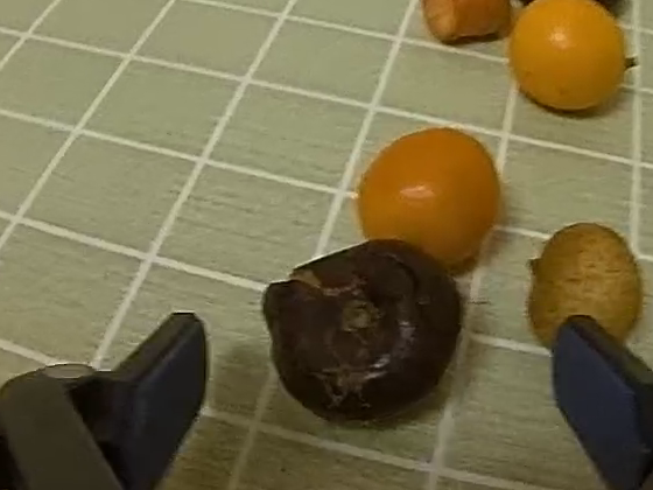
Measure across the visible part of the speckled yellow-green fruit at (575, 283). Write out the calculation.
Real span ~ 2.4 cm
Edge pixels: (530, 286), (641, 279)
Span in pixels = sqrt((641 - 530)**2 + (286 - 279)**2) = 111 px
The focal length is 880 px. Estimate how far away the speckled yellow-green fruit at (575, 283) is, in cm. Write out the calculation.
Depth = focal length * real span / span in pixels = 880 * 2.4 / 111 = 19.0 cm
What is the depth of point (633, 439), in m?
0.097
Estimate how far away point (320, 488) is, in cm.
16.4
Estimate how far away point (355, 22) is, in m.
0.278
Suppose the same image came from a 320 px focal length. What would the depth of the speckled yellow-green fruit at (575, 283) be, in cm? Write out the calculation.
Depth = focal length * real span / span in pixels = 320 * 2.4 / 111 = 6.9 cm
